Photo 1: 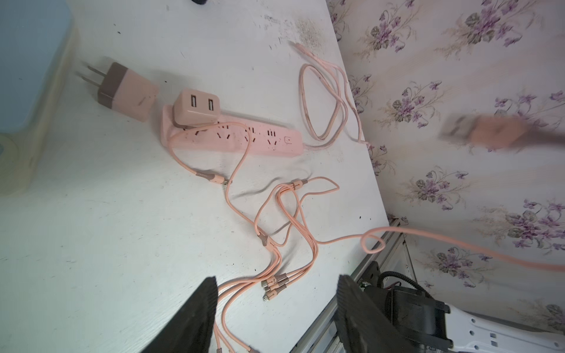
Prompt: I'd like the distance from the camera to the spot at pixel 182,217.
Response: 24.6 centimeters

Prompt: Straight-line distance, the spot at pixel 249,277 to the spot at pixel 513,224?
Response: 64.5 centimeters

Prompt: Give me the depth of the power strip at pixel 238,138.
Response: 28.3 centimeters

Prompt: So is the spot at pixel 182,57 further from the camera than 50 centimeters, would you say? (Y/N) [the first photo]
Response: N

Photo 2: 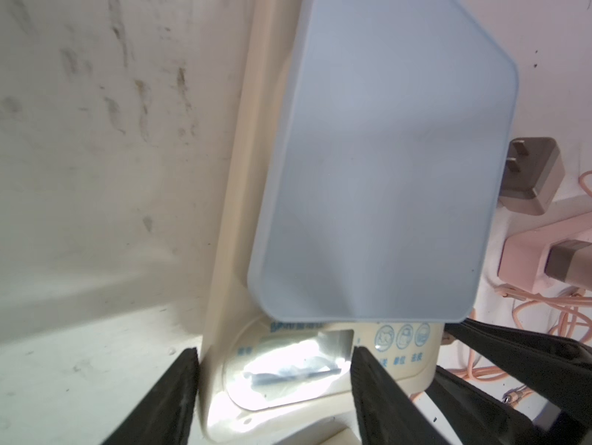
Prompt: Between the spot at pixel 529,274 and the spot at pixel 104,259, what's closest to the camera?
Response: The spot at pixel 104,259

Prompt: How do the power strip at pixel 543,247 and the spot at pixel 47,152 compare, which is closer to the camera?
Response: The spot at pixel 47,152

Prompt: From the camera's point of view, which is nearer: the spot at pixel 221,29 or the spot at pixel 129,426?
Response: The spot at pixel 129,426

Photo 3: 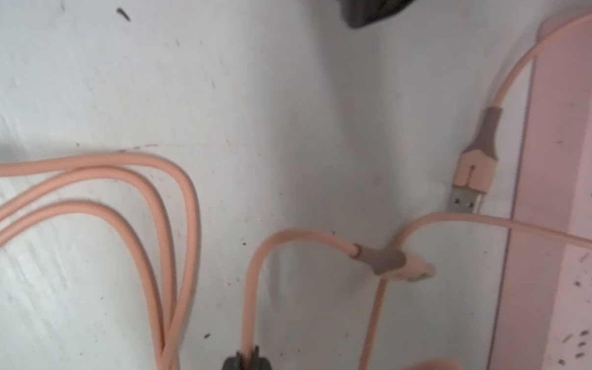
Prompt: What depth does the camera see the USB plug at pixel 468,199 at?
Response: 16.9 centimeters

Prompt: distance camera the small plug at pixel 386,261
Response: 16.3 centimeters

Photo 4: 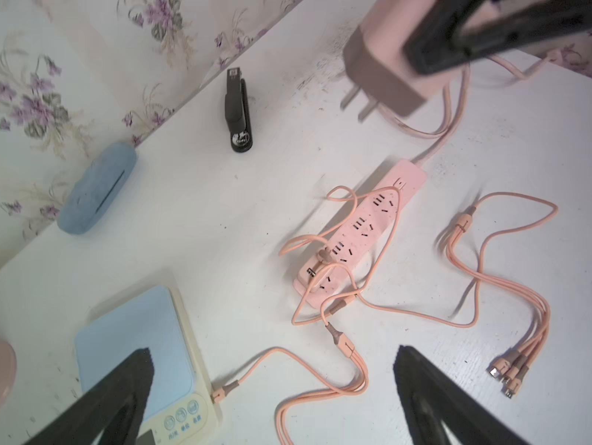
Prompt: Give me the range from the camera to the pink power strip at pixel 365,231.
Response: 32.9 centimeters

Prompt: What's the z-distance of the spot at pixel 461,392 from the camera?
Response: 7.5 centimeters

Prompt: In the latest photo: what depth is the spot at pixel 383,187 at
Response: 34.2 centimeters

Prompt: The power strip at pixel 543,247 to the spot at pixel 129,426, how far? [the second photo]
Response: 29.6 centimeters

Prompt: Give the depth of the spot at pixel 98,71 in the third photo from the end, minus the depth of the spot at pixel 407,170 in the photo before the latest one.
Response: -8.5 centimeters

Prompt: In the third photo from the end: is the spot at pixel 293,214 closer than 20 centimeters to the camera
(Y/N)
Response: Y

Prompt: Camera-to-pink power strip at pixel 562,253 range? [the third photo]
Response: 17.9 centimeters

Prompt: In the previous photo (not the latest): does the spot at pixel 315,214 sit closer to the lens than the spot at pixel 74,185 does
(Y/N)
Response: N

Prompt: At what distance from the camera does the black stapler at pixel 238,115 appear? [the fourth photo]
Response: 36.4 centimeters

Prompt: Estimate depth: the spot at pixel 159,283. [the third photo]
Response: 11.7 centimeters

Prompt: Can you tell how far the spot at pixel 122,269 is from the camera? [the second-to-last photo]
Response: 11.0 centimeters

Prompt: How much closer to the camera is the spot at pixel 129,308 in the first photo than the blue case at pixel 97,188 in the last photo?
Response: 15.9 centimeters

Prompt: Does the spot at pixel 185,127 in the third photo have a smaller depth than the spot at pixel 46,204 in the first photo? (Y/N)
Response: Y

